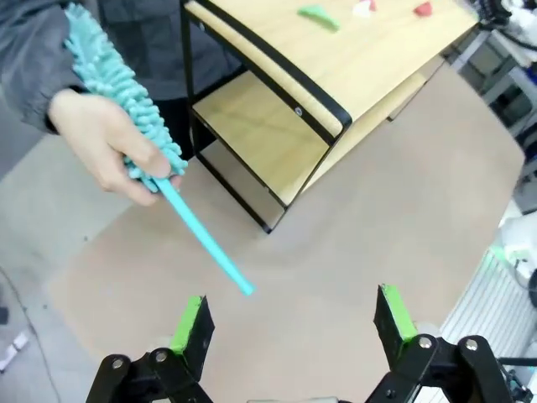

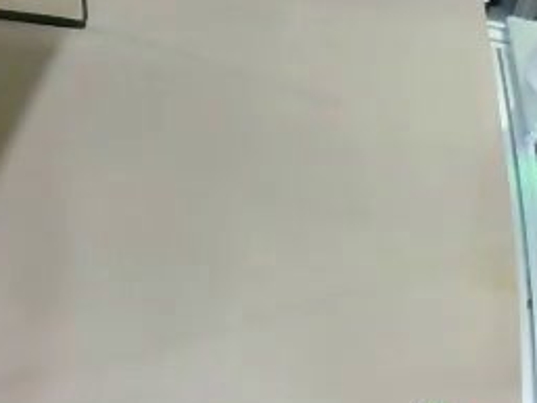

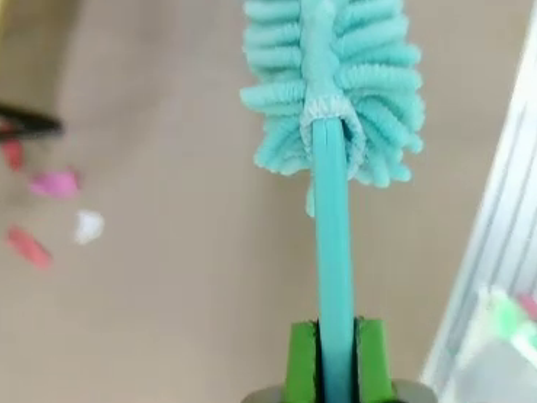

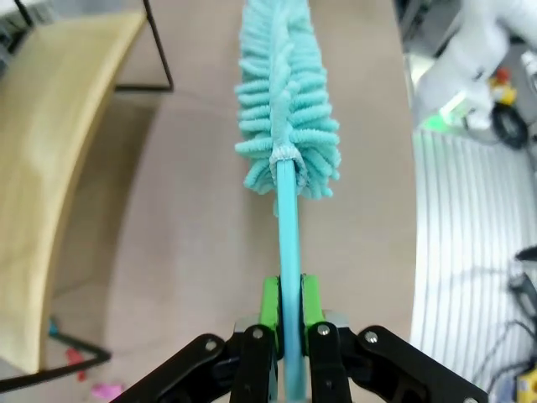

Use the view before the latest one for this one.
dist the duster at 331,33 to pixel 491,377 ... 56.1 centimetres
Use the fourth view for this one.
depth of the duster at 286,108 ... 16.1 centimetres
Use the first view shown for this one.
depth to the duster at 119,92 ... 26.3 centimetres
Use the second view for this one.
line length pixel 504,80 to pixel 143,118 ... 52.4 centimetres
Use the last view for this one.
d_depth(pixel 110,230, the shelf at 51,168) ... 14.8 centimetres
